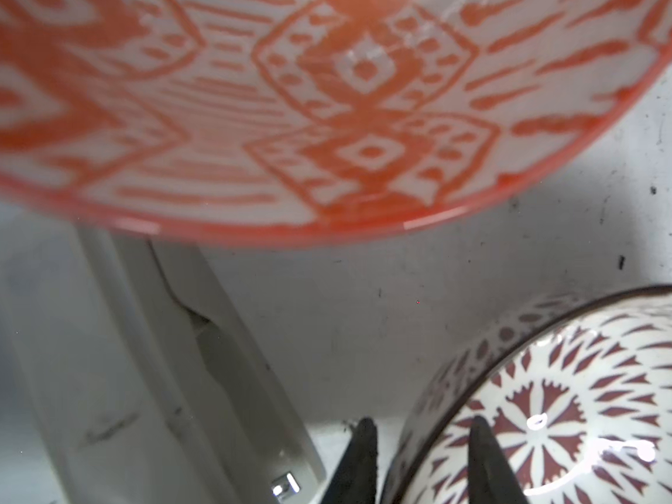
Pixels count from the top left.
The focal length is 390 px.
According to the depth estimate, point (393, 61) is 2.9 inches from the camera.
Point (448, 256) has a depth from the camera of 4.9 inches.
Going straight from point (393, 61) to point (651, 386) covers 4.3 inches.
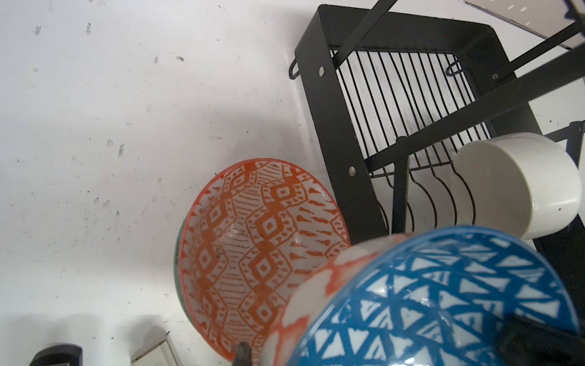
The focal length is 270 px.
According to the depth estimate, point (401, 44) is 15.0 inches from the camera.
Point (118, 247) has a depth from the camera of 7.9 inches.
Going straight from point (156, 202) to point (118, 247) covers 1.7 inches.
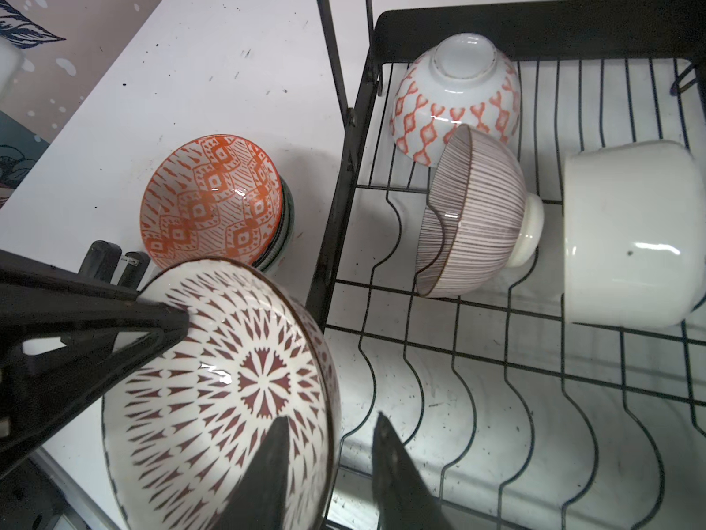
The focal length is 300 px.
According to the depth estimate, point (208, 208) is 10.7 inches from the camera.
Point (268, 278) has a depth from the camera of 4.5 inches.
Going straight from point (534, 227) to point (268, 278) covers 6.3 inches.
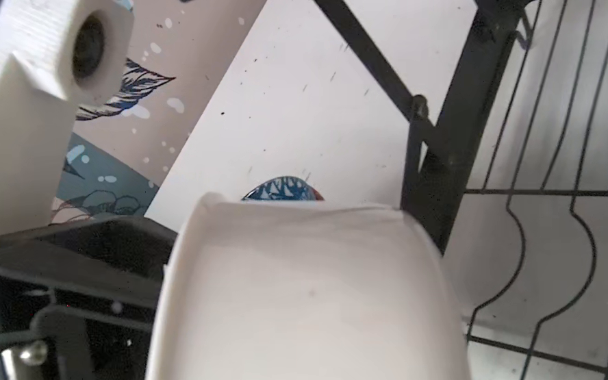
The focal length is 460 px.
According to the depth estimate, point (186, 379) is 2.7 inches from the camera.
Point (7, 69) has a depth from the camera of 5.7 inches.
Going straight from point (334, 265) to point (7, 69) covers 4.7 inches.
